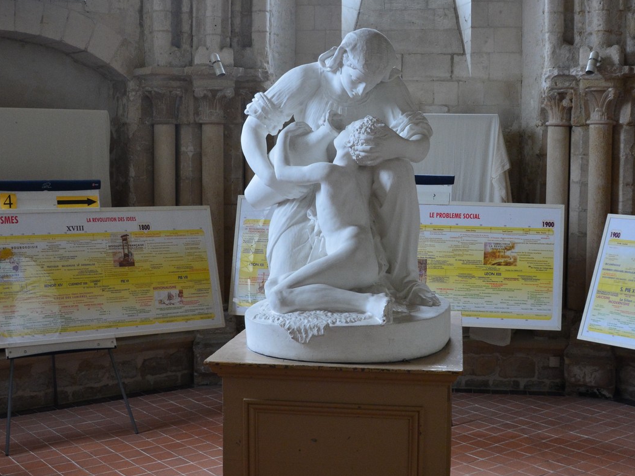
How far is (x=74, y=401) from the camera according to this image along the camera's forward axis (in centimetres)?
594

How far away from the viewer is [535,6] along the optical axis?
653 centimetres

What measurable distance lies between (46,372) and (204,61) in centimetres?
229

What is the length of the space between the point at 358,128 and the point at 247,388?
0.97 meters

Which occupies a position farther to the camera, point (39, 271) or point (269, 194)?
point (39, 271)

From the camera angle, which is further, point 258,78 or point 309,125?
point 258,78

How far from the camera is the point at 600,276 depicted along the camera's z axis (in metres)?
5.24

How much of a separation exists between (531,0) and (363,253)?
4136 mm

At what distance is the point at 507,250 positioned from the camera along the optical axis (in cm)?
565

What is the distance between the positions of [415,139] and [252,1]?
3.51 metres

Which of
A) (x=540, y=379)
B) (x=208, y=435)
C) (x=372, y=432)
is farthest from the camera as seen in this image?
(x=540, y=379)

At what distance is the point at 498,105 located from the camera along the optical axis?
270 inches

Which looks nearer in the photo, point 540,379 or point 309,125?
point 309,125

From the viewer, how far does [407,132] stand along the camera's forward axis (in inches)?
130

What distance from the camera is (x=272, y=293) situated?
312 centimetres

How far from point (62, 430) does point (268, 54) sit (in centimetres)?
286

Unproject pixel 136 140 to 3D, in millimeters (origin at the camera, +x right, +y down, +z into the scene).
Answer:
(-1261, -681, 6447)

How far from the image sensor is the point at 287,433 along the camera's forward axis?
2.94 meters

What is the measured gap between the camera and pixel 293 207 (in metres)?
3.34

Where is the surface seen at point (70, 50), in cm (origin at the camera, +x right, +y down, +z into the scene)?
(-168, -128, 630)

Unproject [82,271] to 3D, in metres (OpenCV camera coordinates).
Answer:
(-1.33, 0.19, 5.28)

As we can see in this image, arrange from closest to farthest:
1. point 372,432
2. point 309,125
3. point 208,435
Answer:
point 372,432 → point 309,125 → point 208,435

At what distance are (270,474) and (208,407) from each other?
2861mm
